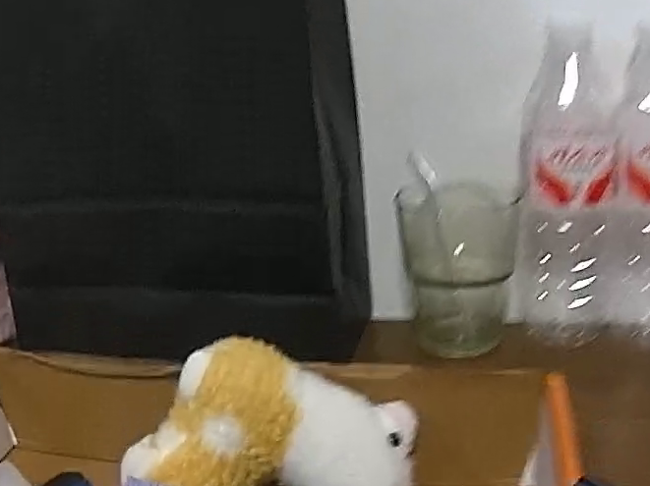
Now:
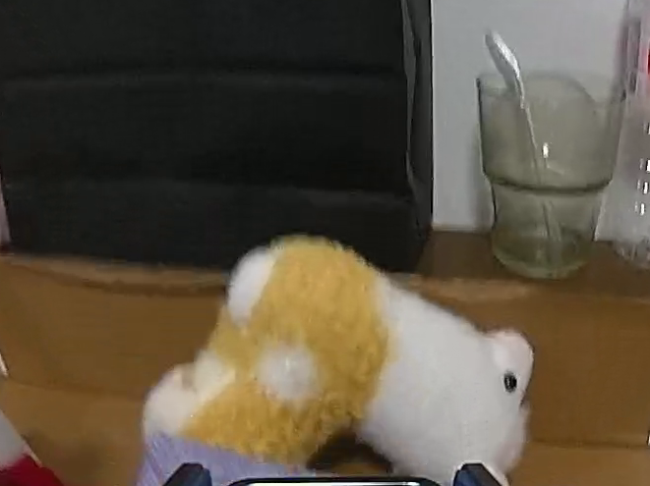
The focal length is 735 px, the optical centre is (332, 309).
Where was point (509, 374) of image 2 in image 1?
[394, 434]
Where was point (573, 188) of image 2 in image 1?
[480, 281]
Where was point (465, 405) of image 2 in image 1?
[358, 458]
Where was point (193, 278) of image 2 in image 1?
[159, 367]
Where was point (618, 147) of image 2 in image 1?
[517, 244]
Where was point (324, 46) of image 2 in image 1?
[261, 179]
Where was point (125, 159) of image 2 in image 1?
[109, 270]
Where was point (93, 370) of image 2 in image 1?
[86, 441]
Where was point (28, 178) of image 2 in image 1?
[30, 285]
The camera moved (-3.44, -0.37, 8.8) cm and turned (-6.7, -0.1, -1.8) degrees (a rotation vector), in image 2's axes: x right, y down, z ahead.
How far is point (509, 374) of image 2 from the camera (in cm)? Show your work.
In image 1: (394, 434)
Lens distortion: small
With the camera's turn undone = (394, 434) rotated by (6.7, 0.1, 1.8) degrees = (392, 349)
Parallax in x = 392 - 509 = -117 px
Pixels from centre = 392 - 332 = 60 px
Depth = (focal length * move right - pixels from centre * move ahead) / parallax = (735 * (-3.44) - 60 * 8.8) / (-117) = (-2528.4 - 528) / (-117) = -3056.4 / (-117) = 26.1 cm
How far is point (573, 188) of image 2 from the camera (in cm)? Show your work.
In image 1: (480, 281)
Lens distortion: too large to triangulate
Depth ≈ 39.9 cm
